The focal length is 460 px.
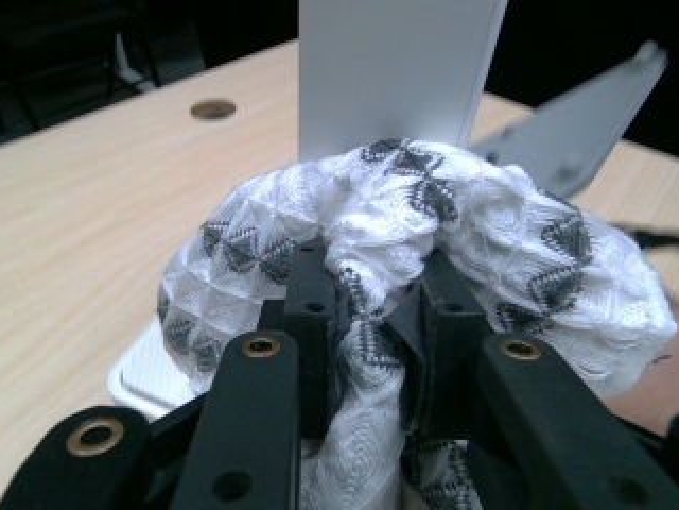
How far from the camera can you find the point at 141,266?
1.035 ft

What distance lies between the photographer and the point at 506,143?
6.81 inches

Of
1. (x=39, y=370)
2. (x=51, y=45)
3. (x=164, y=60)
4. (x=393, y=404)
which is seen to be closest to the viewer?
(x=393, y=404)

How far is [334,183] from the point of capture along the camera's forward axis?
10.6cm

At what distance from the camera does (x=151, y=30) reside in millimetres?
2180

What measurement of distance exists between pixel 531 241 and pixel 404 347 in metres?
0.035

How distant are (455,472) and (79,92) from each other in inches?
79.92

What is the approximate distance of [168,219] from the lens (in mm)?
353

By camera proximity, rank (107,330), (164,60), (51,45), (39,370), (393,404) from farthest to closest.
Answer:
(164,60), (51,45), (107,330), (39,370), (393,404)

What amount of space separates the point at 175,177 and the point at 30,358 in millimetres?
188

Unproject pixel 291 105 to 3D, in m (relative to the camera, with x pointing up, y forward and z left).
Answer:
(0.162, 0.499, 0.052)

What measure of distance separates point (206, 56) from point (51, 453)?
1.610 m

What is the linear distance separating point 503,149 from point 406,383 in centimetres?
11.8

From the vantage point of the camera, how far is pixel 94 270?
31.1 cm

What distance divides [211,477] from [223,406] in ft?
0.035

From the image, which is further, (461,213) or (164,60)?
(164,60)

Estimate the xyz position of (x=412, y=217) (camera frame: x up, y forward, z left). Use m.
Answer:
(0.007, 0.093, -0.015)

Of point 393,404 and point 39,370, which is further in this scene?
point 39,370

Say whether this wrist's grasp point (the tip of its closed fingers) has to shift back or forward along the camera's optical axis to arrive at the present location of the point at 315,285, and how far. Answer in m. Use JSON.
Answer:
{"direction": "back", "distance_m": 0.028}

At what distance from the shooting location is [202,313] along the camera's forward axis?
12.4 cm

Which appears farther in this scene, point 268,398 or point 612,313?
point 612,313

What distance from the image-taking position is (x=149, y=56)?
1431 millimetres

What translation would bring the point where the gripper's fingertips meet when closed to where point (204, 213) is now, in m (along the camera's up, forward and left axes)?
(0.040, 0.246, 0.112)

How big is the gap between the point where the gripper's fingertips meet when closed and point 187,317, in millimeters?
51

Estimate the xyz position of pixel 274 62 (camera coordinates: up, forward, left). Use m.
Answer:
(0.245, 0.584, 0.083)

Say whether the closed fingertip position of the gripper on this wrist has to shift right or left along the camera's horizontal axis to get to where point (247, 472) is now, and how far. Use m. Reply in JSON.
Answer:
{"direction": "left", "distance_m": 0.016}

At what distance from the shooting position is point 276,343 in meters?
0.071
